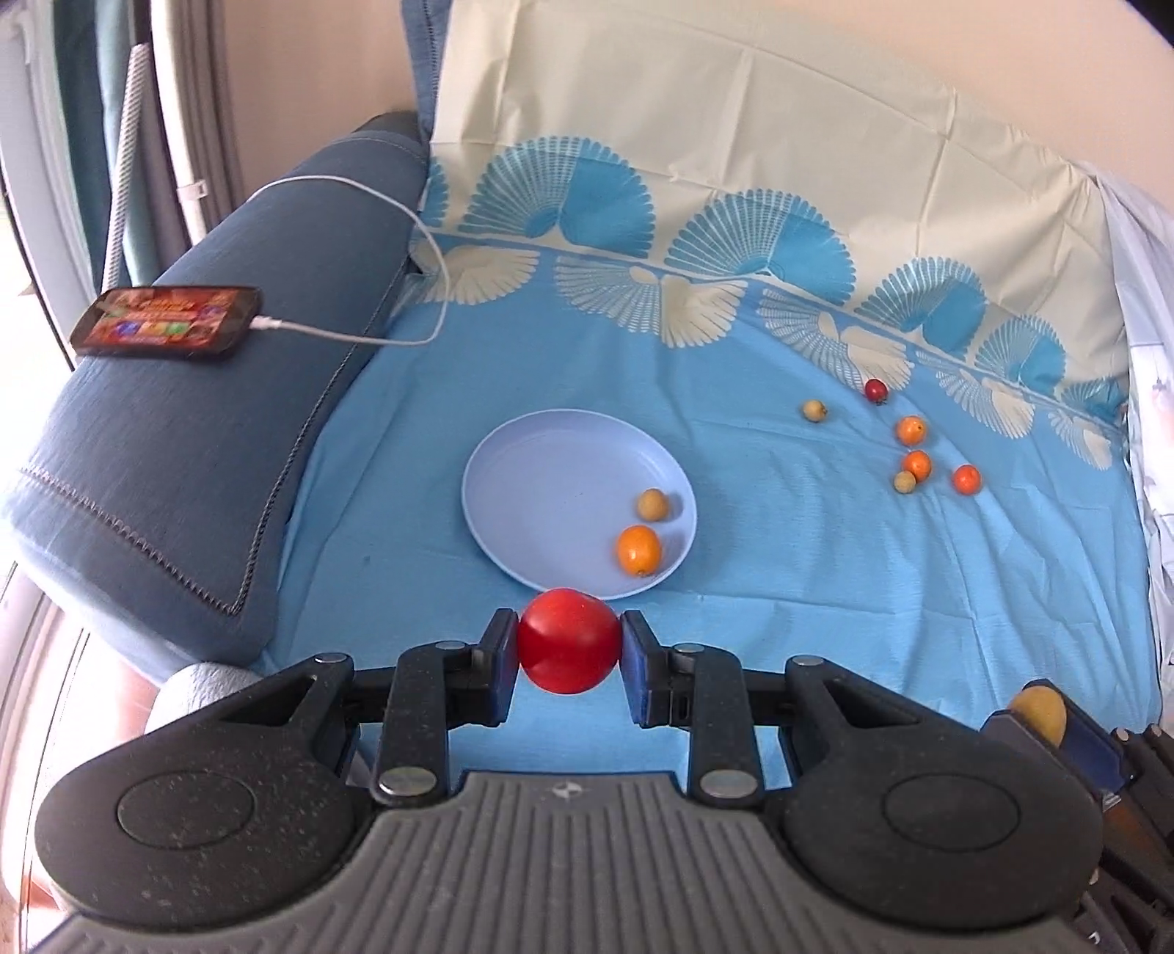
Question: Does the orange fruit at (637, 548) measure less than 1 centimeter from side to side? Answer yes or no.
Answer: No

Question: What distance separates the red tomato at (569, 634) from the dark blue armrest at (148, 508) (cm)?
Answer: 27.0 centimeters

Question: Say how far the small yellow-brown fruit at (654, 508) is from the orange fruit at (637, 548). Measure in cm.
Answer: About 5.0 centimeters, straight-line.

